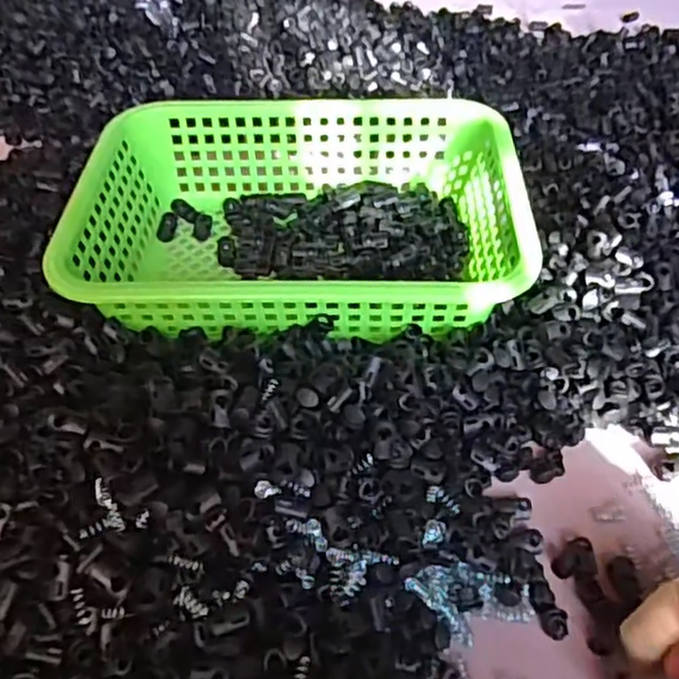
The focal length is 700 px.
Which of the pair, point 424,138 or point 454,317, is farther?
point 424,138

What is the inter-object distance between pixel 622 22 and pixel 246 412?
2.558 feet

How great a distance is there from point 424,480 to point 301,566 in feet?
0.283

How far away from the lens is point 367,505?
1.179 ft

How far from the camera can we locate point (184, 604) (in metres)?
0.337

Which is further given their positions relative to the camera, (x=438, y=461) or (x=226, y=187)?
(x=226, y=187)

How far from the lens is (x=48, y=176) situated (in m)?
0.589

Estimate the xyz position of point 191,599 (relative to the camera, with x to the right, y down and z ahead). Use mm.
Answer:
(-71, 125, 339)

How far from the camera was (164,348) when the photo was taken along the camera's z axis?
16.77 inches

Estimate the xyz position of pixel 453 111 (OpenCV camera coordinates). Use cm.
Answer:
(8.8, -17.6, 53.9)

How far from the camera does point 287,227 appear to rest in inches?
21.56

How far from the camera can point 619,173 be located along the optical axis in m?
0.579

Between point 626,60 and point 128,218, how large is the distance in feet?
1.882

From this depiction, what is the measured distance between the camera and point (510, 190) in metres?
0.459

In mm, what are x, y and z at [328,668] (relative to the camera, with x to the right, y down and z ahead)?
(-5, 149, 318)

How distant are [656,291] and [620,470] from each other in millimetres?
141

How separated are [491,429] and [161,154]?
0.342 metres

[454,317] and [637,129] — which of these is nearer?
[454,317]

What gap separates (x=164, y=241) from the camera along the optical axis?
21.67 inches

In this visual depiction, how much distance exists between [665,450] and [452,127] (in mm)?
284

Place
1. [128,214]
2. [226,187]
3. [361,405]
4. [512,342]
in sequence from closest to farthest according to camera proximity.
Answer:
[361,405], [512,342], [128,214], [226,187]

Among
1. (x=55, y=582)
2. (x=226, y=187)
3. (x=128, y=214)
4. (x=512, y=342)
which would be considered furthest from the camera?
(x=226, y=187)

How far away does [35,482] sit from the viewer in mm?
352
